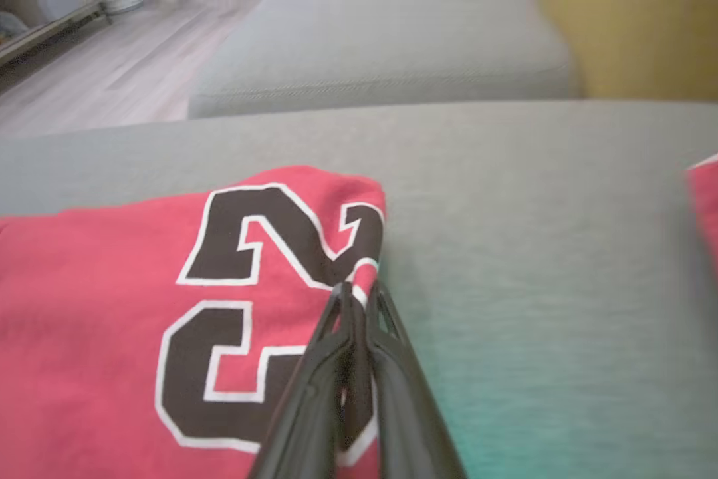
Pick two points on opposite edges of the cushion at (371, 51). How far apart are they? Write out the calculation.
Real size ≈ 50.0 cm
Opposite edges: (209, 60), (561, 41)
Size in the image = sqrt((561 - 209)^2 + (60 - 41)^2) = 353 px
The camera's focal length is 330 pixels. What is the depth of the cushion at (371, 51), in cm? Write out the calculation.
Depth = focal length * real size / size in the image = 330 * 50.0 / 353 = 46.7 cm
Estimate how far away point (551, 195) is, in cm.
18.3
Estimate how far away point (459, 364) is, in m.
0.130
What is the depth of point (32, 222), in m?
0.161
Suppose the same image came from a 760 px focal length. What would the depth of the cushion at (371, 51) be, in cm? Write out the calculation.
Depth = focal length * real size / size in the image = 760 * 50.0 / 353 = 107.6 cm
